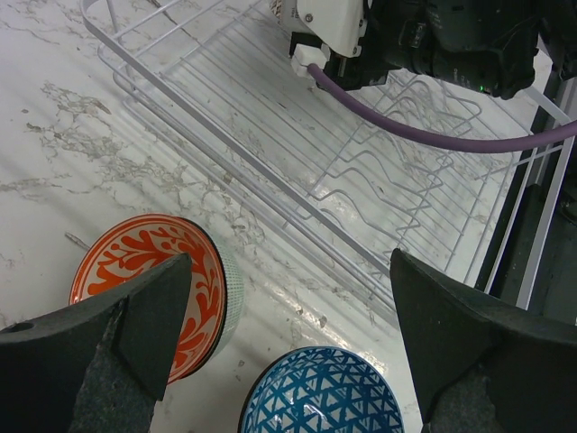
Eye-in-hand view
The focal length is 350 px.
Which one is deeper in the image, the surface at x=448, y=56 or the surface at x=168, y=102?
the surface at x=168, y=102
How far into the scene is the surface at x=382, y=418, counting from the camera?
26.4 cm
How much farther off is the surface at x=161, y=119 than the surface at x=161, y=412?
8.2 cm
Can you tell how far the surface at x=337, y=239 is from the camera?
37.6 cm
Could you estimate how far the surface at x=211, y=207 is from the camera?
33.9 cm
